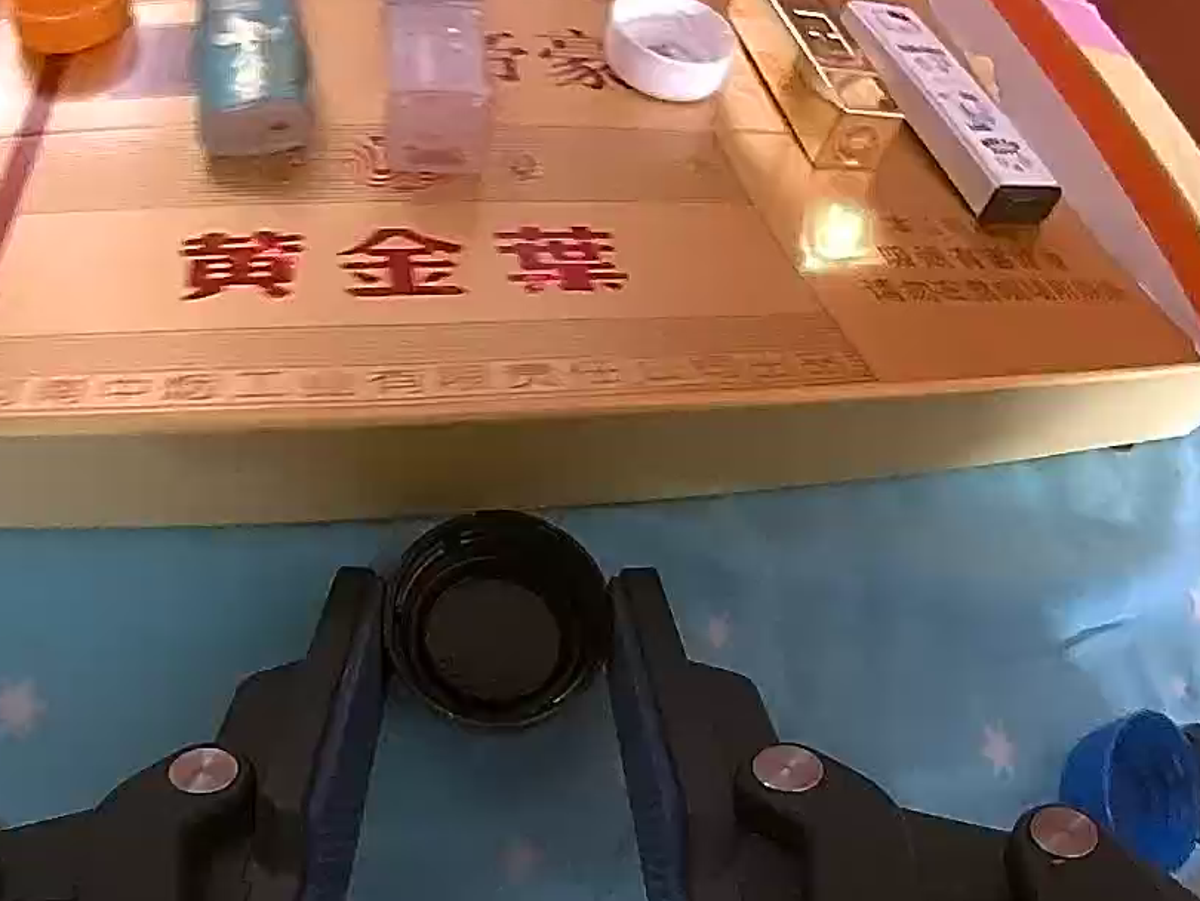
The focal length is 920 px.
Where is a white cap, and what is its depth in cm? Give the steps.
Pixel: (668, 43)
Opposite edges: (605, 28), (731, 64)
Apparent span = sqrt((731 - 605)**2 + (64 - 28)**2) = 131 px
Physical span ~ 3.0 cm
Distance from the camera = focal length * physical span / apparent span = 920 * 3.0 / 131 = 21.1 cm
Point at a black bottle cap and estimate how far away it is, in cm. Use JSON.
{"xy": [500, 649], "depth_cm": 12.1}
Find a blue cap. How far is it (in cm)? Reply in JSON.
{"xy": [1134, 790], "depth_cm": 11.5}
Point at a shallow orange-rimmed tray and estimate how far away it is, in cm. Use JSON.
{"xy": [460, 469], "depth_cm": 12.4}
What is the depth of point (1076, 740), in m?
0.131
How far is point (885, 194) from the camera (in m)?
0.192
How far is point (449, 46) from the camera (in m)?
0.169
